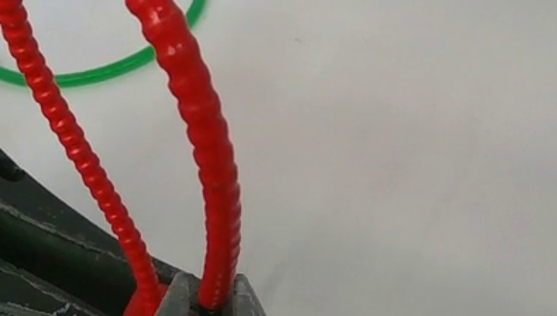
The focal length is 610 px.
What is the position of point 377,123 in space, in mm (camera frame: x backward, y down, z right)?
(-524, -28, 81)

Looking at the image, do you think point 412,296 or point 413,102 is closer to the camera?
point 412,296

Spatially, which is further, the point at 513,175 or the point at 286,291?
the point at 513,175

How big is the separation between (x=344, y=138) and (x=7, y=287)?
39.3 cm

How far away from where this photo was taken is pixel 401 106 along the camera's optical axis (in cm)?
53.5

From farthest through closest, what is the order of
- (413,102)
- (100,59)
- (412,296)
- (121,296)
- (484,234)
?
(100,59) > (413,102) > (484,234) > (412,296) > (121,296)

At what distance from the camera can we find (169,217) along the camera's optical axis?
472mm

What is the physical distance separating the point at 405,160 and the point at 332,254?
0.106 metres

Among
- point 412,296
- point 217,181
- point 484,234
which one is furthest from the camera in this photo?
point 484,234

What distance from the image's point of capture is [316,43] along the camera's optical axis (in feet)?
1.963

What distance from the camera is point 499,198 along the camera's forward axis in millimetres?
465

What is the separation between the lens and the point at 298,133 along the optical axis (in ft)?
1.714

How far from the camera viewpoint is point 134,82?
58.3 centimetres

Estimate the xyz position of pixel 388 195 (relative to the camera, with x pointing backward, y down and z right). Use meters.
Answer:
(-0.474, 0.029, 0.082)

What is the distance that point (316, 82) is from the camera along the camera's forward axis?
1.846ft

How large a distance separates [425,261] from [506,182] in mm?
96

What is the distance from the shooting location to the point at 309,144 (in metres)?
0.513

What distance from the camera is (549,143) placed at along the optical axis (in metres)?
0.497

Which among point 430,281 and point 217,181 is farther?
point 430,281

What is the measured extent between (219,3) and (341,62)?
16.1 cm

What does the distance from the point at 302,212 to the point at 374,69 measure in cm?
17.0

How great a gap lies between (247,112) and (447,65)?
0.182 metres

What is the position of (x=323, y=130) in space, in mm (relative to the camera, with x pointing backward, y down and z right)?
(-522, -22, 36)
